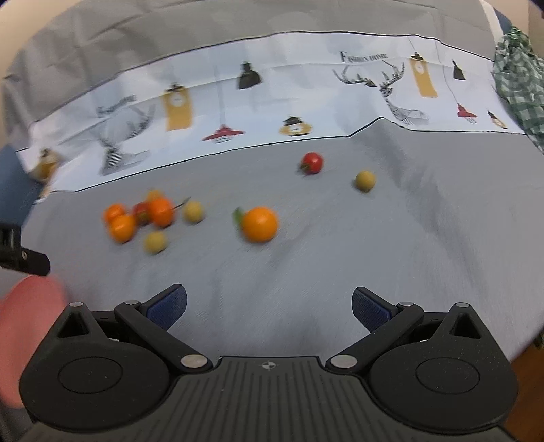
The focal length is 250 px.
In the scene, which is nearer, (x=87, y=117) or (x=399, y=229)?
(x=399, y=229)

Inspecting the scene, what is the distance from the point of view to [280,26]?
0.45 m

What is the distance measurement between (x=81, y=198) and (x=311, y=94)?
529 millimetres

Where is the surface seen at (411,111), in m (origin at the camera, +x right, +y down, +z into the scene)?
(0.318, -0.262, 0.463)

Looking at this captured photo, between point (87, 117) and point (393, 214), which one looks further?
point (87, 117)

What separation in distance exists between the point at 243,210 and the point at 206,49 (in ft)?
1.35

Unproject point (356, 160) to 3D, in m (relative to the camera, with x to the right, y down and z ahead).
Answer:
(0.134, -0.105, 0.370)

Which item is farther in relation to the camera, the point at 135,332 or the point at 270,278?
the point at 270,278

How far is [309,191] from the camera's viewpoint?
334mm

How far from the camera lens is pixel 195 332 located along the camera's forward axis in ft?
0.72

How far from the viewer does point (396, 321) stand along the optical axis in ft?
0.25

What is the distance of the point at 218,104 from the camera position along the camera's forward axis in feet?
1.68

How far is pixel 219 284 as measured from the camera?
0.26m

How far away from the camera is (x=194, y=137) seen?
18.74 inches

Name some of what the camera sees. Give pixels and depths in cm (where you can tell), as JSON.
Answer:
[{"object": "green checked cloth", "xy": [520, 78]}, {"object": "yellow-green fruit", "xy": [364, 180], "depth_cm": 31.9}, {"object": "leaf", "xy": [238, 216]}]

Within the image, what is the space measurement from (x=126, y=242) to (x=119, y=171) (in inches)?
8.32

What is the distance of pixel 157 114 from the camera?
19.74 inches

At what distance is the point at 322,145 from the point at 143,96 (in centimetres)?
41.4
